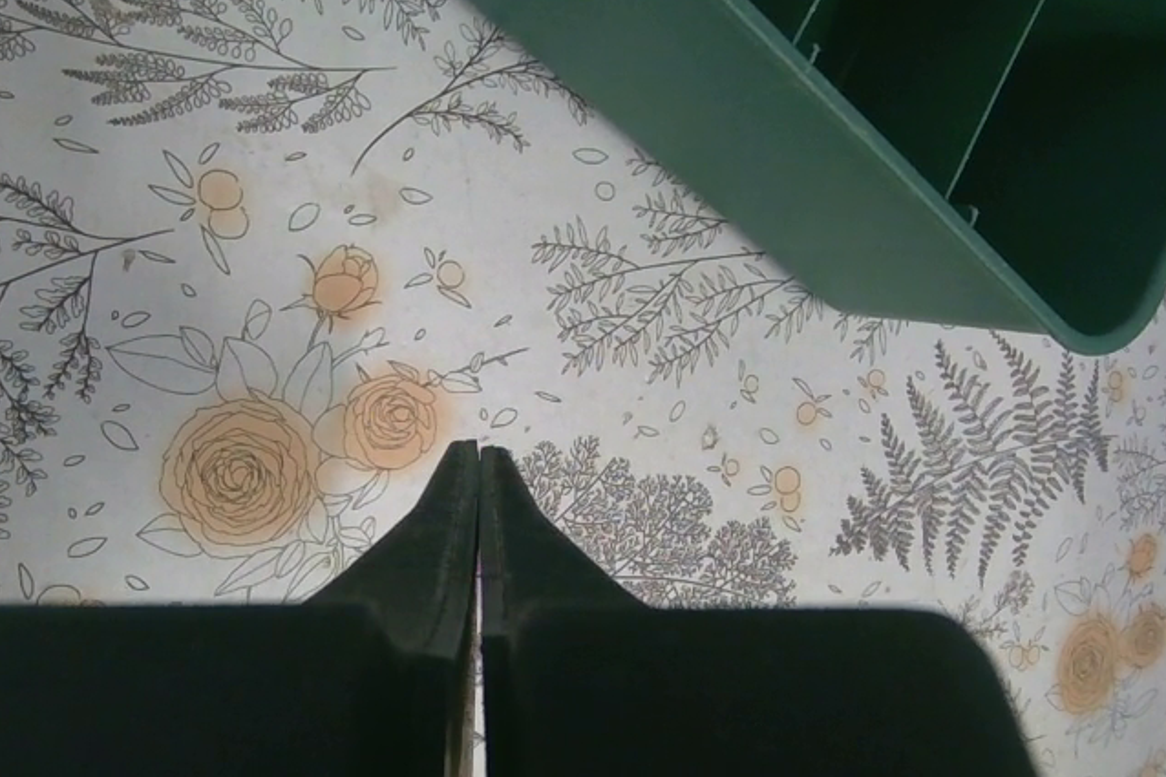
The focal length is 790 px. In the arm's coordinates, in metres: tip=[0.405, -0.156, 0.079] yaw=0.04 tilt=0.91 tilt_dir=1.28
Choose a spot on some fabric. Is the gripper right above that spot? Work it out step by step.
Fabric: at (187, 238)
Going straight down, the gripper lands at: (385, 422)
Offset right in the image ~ -0.050 m
Offset up in the image ~ 0.047 m
Image right, in the arm's axes = (cos(yaw), sin(yaw)) = (cos(0.04), sin(0.04)) = (0.999, 0.040)
Image up, in the arm's axes = (-sin(yaw), cos(yaw)) = (-0.040, 0.999)
Move = offset right * image right + offset up * image up = -0.050 * (0.999, 0.040) + 0.047 * (-0.040, 0.999) = (-0.052, 0.045) m
Target = tip + move = (0.405, -0.156) + (-0.052, 0.045) = (0.353, -0.111) m
Length of the move = sqrt((-0.052)**2 + 0.045**2) = 0.069 m
Lined up (within 0.02 m)? 0.069 >= 0.02, so no
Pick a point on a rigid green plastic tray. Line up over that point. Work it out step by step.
Rigid green plastic tray: at (940, 88)
Going straight down, the gripper lands at: (385, 422)
Offset right in the image ~ 0.144 m
Offset up in the image ~ 0.094 m
Image right, in the arm's axes = (cos(yaw), sin(yaw)) = (cos(0.04), sin(0.04)) = (0.999, 0.040)
Image up, in the arm's axes = (-sin(yaw), cos(yaw)) = (-0.040, 0.999)
Move = offset right * image right + offset up * image up = 0.144 * (0.999, 0.040) + 0.094 * (-0.040, 0.999) = (0.140, 0.100) m
Target = tip + move = (0.405, -0.156) + (0.140, 0.100) = (0.545, -0.056) m
Length of the move = sqrt(0.140**2 + 0.100**2) = 0.172 m
Lined up to begin with (within 0.02 m)? 0.172 >= 0.02, so no
